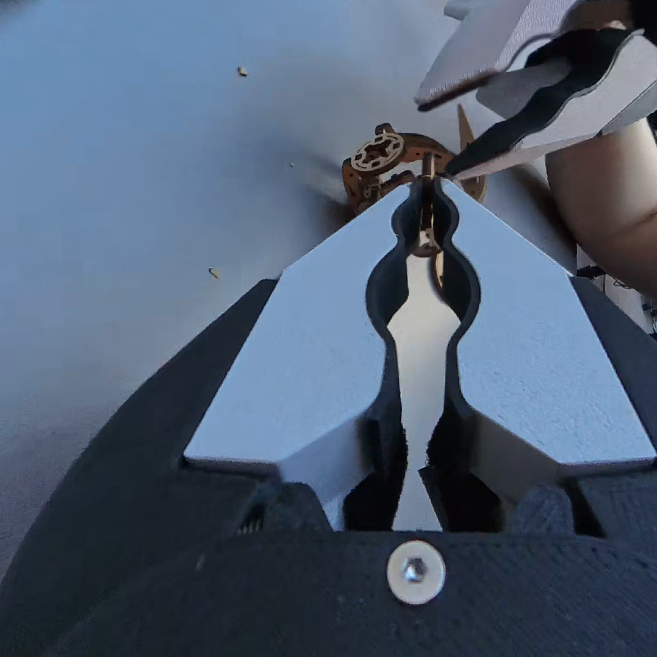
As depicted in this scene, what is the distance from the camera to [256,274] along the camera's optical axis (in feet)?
0.541

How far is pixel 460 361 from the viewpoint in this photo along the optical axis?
7.8 cm

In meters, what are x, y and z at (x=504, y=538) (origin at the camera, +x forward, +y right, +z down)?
(0.055, 0.019, 0.022)

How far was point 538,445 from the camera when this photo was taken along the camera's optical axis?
0.066 metres

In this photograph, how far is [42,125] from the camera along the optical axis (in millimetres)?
127

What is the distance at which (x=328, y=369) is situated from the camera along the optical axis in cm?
8.2

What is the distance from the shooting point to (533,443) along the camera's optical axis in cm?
6.6

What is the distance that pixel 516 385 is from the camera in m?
0.073

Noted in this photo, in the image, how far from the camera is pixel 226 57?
0.558 feet

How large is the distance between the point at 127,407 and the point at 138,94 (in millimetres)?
103

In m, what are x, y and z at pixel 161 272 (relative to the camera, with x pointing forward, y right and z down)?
(0.143, -0.043, -0.017)

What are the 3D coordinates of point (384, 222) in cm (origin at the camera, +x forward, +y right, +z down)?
(11.0, 1.3, -2.4)

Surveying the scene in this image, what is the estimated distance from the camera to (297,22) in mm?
201
